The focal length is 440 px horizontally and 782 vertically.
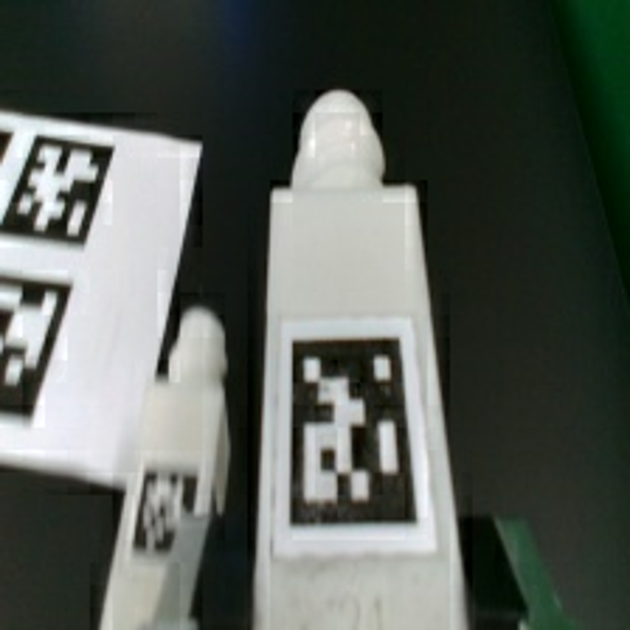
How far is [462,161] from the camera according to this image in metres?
0.271

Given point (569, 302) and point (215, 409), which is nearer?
point (215, 409)

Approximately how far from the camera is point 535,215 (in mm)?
259

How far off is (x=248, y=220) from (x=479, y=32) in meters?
0.192

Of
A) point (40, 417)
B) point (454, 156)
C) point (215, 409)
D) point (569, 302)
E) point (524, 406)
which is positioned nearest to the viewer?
point (215, 409)

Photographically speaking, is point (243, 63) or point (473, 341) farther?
point (243, 63)

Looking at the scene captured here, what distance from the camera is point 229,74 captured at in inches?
11.27

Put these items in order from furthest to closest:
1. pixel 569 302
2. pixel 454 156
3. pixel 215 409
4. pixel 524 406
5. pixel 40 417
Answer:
pixel 454 156 → pixel 569 302 → pixel 524 406 → pixel 40 417 → pixel 215 409

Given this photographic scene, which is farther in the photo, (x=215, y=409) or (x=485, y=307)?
(x=485, y=307)

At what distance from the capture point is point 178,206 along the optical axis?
0.242 metres

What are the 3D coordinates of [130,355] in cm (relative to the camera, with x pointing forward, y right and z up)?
(20.6, -8.7, -1.2)

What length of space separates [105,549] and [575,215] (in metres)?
0.262

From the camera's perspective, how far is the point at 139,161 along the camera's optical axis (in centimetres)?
25.1

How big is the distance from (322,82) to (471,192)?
0.102 meters

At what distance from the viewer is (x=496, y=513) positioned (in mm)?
193

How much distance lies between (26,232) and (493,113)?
274 millimetres

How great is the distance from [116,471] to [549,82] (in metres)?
0.296

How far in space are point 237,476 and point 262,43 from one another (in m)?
0.179

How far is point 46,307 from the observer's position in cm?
21.2

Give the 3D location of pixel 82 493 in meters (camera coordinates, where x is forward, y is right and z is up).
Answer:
(0.182, -0.097, -0.042)

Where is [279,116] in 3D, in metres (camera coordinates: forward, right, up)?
(0.275, -0.025, 0.067)

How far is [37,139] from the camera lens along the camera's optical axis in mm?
252

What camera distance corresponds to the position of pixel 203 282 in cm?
22.6
